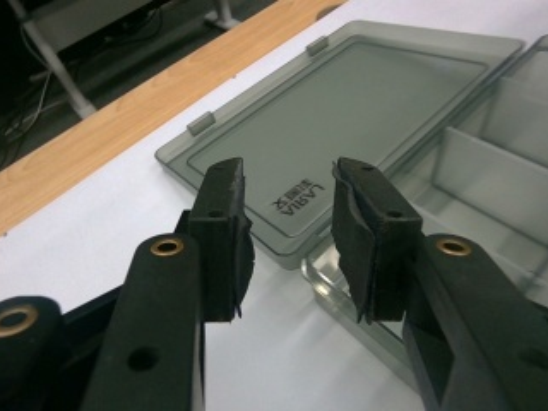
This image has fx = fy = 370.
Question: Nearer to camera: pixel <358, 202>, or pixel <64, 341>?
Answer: For pixel <358, 202> versus pixel <64, 341>, closer to the camera is pixel <64, 341>.

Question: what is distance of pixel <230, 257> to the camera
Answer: Along the camera's viewing axis, pixel <230, 257> is 3.2in out.

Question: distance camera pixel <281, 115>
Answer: Seen from the camera, pixel <281, 115> lies at a depth of 10.2in.

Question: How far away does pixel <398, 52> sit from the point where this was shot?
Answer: Looking through the camera, pixel <398, 52> is about 11.2in away.

